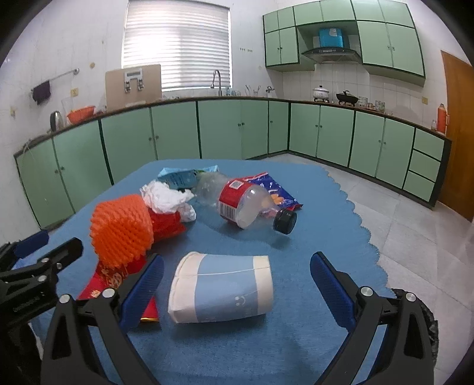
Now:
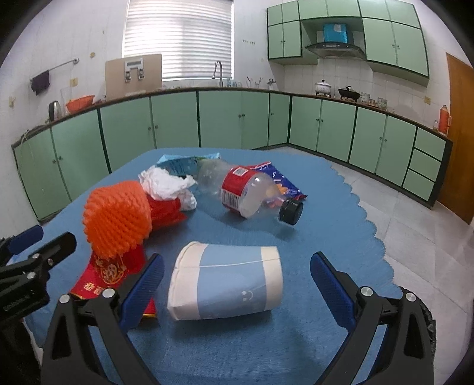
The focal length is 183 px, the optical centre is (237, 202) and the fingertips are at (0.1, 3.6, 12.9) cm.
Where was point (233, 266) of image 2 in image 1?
[228, 274]
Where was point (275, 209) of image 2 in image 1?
[270, 219]
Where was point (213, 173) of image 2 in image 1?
[211, 186]
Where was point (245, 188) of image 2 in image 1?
[241, 200]
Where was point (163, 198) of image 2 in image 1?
[164, 212]
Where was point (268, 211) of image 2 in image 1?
[264, 221]
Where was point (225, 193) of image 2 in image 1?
[222, 205]
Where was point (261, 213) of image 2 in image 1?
[257, 223]
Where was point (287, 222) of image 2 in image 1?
[282, 232]
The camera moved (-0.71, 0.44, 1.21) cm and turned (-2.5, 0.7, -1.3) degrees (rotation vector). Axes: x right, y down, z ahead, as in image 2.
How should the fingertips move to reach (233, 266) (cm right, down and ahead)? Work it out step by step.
Same point in image 1: (228, 274)
Lens distortion: small
With the camera's turn undone = (228, 274) rotated by (2.5, -0.7, 1.3) degrees = (224, 265)
Shift in x = 224 - 233 = -9 px, too small to triangulate
Estimated depth ~ 11.4 cm
Right of the camera ~ -0.2 cm
Down from the camera ~ 4.2 cm
Offset = (right, down, depth) - fingertips = (-0.2, 4.2, 11.4) - (0.1, 3.6, 12.9) = (-0.3, 0.6, -1.5) cm
Would the fingertips close on that exact spot? yes
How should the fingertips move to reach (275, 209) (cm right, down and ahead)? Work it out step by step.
Same point in image 1: (270, 219)
Lens distortion: small
With the camera's turn undone = (270, 219) rotated by (2.5, -0.7, 1.3) degrees = (267, 212)
Shift in x = 267 - 275 = -8 px, too small to triangulate
Estimated depth ~ 20.0 cm
Right of the camera ~ 4.3 cm
Down from the camera ~ 0.8 cm
Offset = (right, down, depth) - fingertips = (4.3, 0.8, 20.0) - (0.1, 3.6, 12.9) = (4.2, -2.8, 7.1) cm
Would the fingertips close on that exact spot? no
